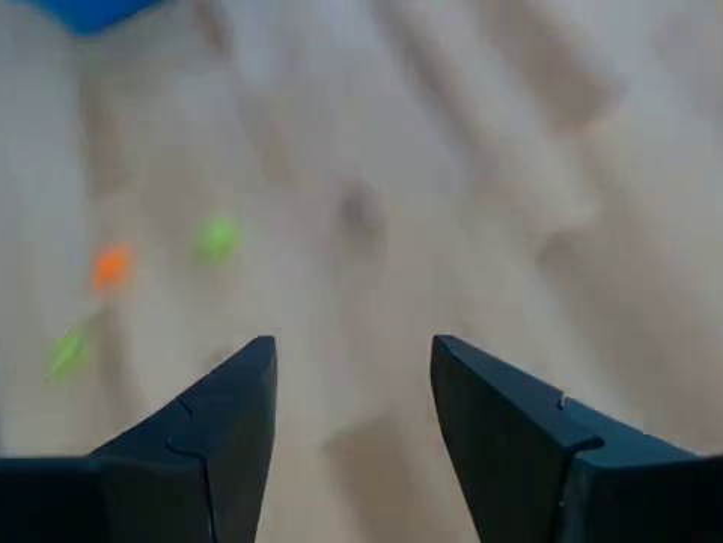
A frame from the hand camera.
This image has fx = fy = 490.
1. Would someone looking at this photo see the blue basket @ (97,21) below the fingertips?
No.
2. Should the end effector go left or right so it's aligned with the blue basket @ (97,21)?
Left.
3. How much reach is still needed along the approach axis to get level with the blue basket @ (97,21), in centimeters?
Approx. 28.5 cm.
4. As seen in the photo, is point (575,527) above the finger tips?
No.
